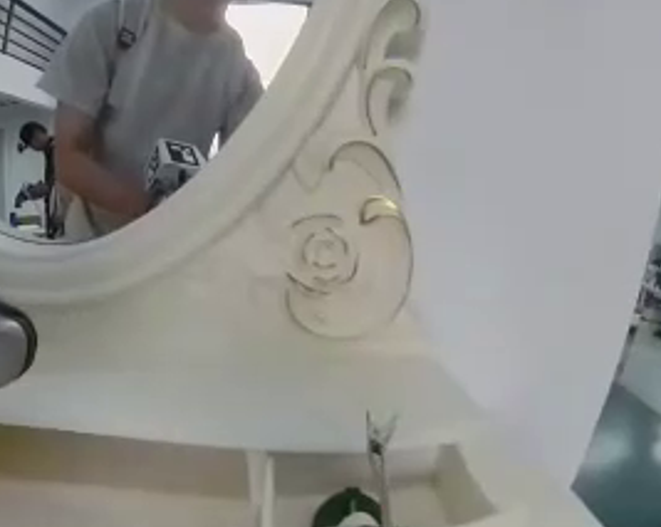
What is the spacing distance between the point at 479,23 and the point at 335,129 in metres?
0.17

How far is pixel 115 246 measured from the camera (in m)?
0.30

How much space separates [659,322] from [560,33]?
5.00 m

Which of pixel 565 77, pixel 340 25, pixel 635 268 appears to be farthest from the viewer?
pixel 635 268

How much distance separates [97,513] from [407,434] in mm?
253

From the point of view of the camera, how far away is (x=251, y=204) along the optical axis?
1.031 feet

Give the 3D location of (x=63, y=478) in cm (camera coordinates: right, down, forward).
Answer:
(-24.6, 17.4, 26.6)

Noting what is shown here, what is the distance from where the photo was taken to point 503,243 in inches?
13.83

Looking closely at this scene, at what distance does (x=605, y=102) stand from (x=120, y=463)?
2.030ft

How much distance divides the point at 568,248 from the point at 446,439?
273 millimetres

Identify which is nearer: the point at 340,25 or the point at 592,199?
the point at 340,25

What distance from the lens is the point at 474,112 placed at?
32.2cm

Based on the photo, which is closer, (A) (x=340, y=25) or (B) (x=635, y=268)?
(A) (x=340, y=25)

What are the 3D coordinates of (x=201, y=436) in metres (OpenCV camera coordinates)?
(-0.086, 0.107, 0.220)

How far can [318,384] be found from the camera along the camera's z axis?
297 millimetres

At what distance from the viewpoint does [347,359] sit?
341 mm

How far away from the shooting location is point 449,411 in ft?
0.84

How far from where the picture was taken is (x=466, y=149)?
32.7cm

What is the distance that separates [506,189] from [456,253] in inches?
3.20

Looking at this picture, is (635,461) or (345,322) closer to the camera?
(345,322)

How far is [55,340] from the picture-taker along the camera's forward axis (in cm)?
32.4

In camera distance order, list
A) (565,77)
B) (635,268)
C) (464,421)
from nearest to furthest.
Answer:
1. (464,421)
2. (565,77)
3. (635,268)

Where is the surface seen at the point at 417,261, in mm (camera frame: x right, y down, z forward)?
(78, -4, 336)
